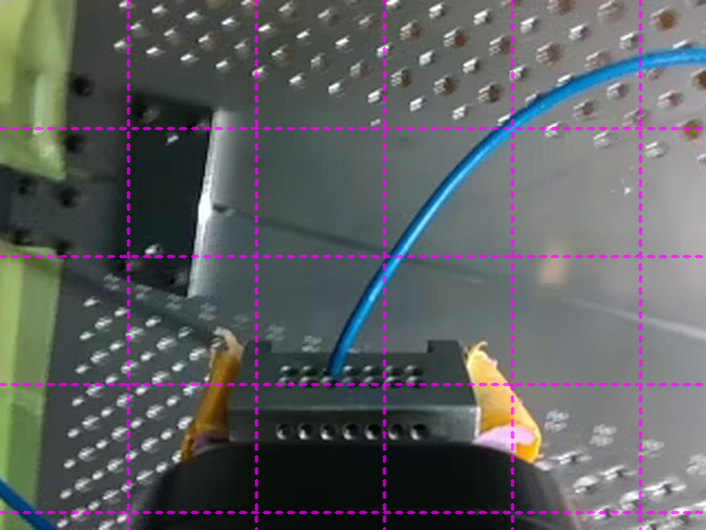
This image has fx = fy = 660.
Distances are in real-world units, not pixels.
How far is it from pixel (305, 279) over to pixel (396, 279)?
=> Roughly 1.8 inches
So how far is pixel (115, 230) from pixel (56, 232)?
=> Roughly 1.6 inches
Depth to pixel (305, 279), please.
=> Roughly 12.9 inches
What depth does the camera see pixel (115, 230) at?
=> Roughly 14.0 inches
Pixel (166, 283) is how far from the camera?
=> Roughly 13.6 inches
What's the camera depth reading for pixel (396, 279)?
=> Roughly 12.4 inches
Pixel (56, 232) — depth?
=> Roughly 14.6 inches
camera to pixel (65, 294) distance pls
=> Roughly 14.7 inches
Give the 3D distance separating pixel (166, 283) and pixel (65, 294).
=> Roughly 2.8 inches
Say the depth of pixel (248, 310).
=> Roughly 13.4 inches
